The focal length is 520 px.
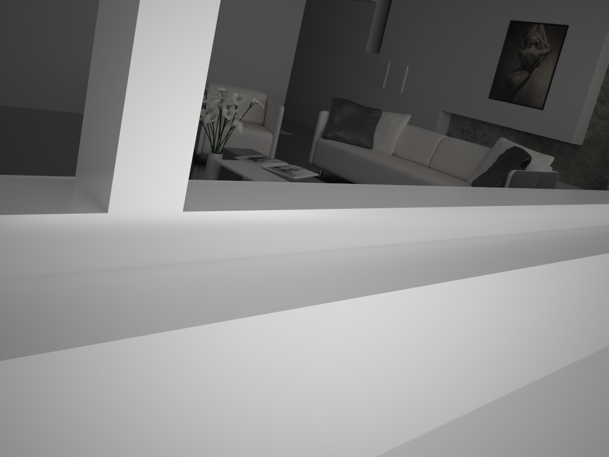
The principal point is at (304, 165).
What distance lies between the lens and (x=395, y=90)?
7973 mm

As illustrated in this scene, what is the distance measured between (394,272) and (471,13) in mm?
7030

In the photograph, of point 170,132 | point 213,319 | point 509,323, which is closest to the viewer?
point 213,319

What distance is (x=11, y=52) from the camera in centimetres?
540

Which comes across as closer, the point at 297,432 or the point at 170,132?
the point at 170,132

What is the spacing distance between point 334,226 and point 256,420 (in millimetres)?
727

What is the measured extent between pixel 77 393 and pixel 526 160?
383cm

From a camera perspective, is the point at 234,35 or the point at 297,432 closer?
the point at 297,432

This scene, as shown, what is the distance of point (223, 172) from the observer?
4188 millimetres

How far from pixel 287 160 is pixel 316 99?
3636mm

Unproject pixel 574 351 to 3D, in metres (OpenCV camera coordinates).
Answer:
(1.28, 0.88, 2.48)

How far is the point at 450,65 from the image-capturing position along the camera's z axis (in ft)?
23.8

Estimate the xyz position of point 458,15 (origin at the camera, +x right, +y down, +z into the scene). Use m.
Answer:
(2.11, -2.06, 7.19)

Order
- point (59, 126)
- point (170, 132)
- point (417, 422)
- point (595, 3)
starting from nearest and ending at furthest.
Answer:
point (170, 132)
point (417, 422)
point (59, 126)
point (595, 3)

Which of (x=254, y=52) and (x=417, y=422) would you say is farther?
(x=254, y=52)

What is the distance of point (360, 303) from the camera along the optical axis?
1334 mm

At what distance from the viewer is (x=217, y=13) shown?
20.5 inches

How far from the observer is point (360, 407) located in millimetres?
1471

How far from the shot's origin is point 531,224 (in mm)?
1093

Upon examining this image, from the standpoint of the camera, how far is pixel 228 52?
274 inches

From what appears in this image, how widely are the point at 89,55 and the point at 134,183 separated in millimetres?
5945

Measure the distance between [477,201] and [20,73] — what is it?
18.7 ft

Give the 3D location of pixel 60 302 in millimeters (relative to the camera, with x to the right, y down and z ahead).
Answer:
(-209, 117, 448)
